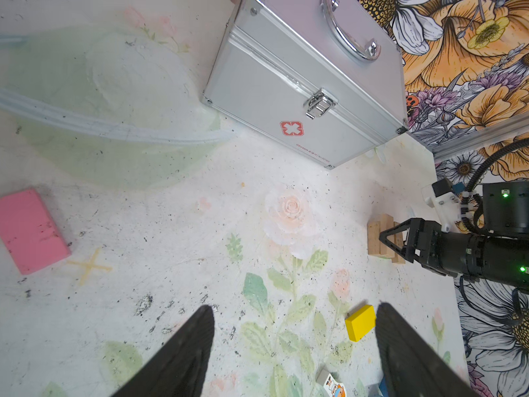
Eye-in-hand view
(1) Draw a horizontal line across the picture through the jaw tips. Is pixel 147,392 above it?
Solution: no
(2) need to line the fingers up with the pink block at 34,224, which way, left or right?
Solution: left
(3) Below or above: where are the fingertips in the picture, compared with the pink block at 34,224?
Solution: below
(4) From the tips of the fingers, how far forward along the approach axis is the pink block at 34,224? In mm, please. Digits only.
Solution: 95
